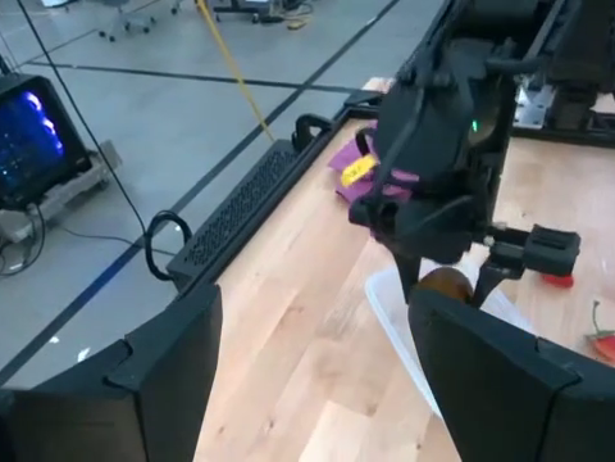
* **finger-to-red toy strawberry at pixel column 606, row 344 gap (millimetres):** 426
